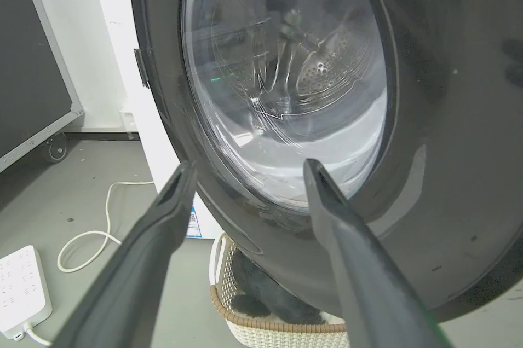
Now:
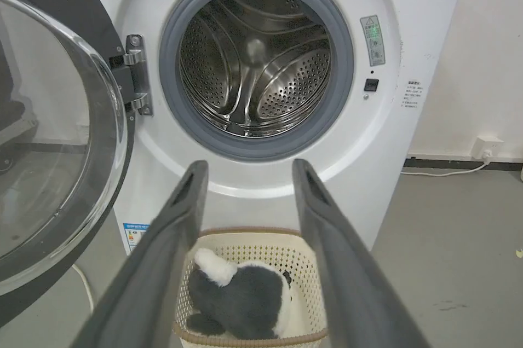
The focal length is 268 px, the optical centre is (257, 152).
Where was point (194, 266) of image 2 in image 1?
[236, 247]
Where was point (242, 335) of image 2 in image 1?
[288, 318]
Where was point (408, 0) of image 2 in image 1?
out of view
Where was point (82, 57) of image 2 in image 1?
moved
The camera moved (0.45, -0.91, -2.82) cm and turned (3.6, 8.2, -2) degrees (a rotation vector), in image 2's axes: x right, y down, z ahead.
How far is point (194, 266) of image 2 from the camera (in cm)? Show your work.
Same point in image 1: (236, 247)
Lens distortion: small
Without the rotation = (236, 247) rotated by (-3.6, -8.2, 2) degrees = (192, 267)
Shift in x = 192 - 194 = -2 px, too small to triangulate
Depth ≈ 54.1 cm
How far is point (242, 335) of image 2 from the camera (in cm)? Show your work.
Same point in image 1: (288, 318)
Lens distortion: small
Without the rotation = (288, 318) rotated by (-3.6, -8.2, 2) degrees = (244, 342)
Shift in y = 342 - 335 = 7 px, too small to triangulate
Depth ≈ 47.7 cm
